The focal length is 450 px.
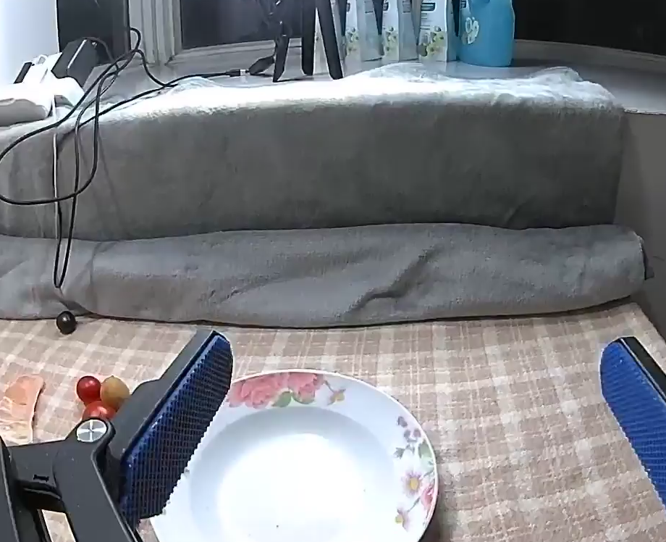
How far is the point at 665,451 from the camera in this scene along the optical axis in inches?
2.59

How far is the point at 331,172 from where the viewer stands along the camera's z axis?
1.303ft

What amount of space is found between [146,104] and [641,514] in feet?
1.747

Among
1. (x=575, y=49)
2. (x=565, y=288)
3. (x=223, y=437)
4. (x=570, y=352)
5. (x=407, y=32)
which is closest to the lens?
(x=223, y=437)

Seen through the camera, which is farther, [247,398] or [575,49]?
[575,49]

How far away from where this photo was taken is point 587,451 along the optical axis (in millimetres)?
257

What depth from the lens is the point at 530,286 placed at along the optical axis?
14.78 inches

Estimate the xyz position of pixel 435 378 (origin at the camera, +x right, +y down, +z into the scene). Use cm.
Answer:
(7.9, 8.8, 34.5)

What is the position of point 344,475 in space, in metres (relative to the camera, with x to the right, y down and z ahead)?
(0.003, 0.134, 0.271)

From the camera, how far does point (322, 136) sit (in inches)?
15.01

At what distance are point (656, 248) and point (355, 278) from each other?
0.342 meters

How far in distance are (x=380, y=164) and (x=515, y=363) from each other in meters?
0.210

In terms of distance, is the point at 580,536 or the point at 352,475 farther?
the point at 352,475

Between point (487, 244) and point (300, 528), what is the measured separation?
0.286 m

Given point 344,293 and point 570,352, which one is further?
point 344,293

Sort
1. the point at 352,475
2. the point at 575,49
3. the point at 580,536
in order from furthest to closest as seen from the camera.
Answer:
the point at 575,49 → the point at 352,475 → the point at 580,536

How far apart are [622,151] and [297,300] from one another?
346 millimetres

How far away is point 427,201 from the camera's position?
0.404m

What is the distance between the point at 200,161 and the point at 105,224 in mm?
147

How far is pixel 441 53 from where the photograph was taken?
659 millimetres

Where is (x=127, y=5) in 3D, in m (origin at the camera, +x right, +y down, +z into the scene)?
(-0.570, -0.649, 0.924)

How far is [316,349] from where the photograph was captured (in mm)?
390

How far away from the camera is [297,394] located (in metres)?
0.315
